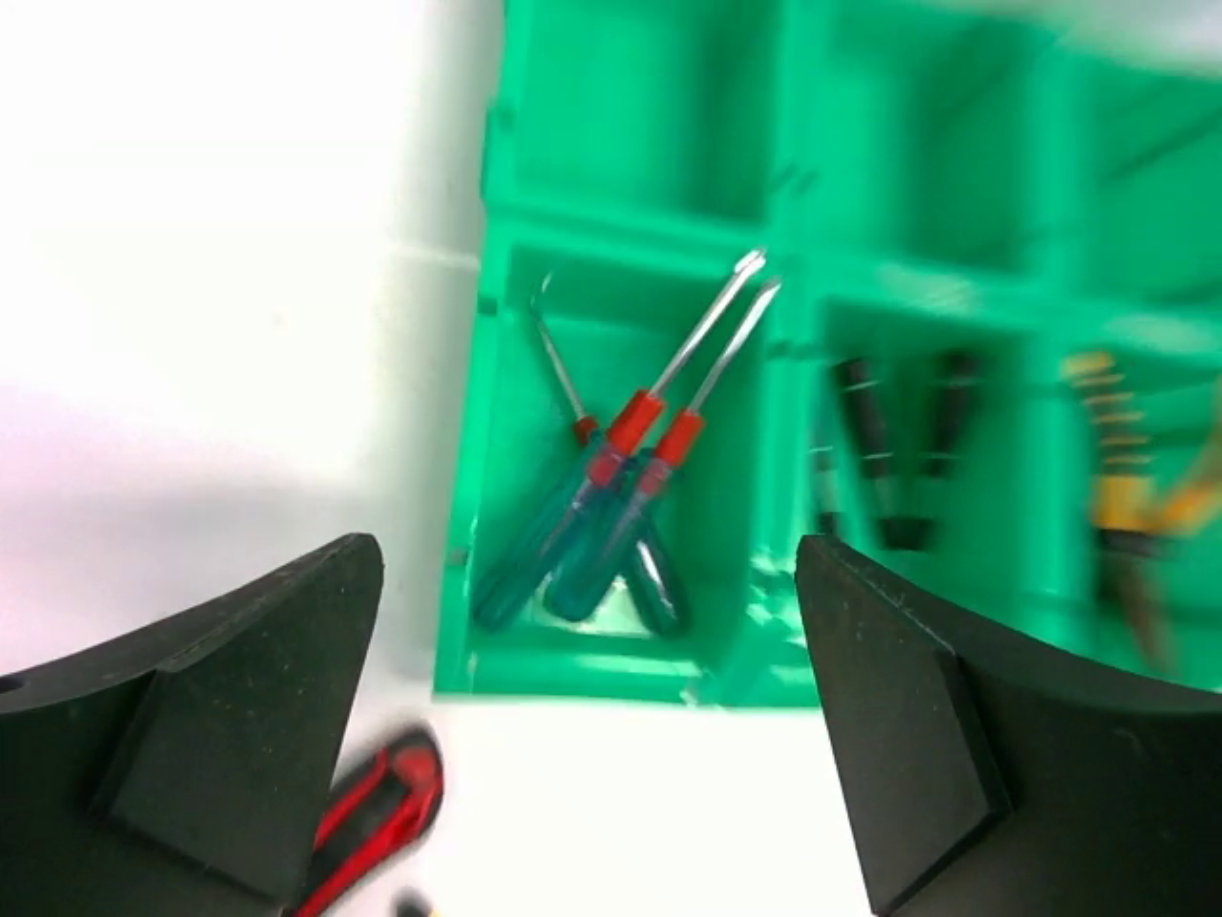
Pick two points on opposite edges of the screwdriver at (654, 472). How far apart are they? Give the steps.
True size ≈ 15.9 cm
Edges: (559, 615), (780, 285)
Size in the image = √((780 - 559)² + (615 - 285)²) = 397 px
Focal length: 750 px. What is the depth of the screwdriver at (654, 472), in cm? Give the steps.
Distance from the camera = focal length × true size / size in the image = 750 × 15.9 / 397 = 30.0 cm
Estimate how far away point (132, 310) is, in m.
0.30
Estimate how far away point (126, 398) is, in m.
0.30
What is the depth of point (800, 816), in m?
0.34
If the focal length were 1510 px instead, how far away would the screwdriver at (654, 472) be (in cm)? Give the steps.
Distance from the camera = focal length × true size / size in the image = 1510 × 15.9 / 397 = 60.5 cm
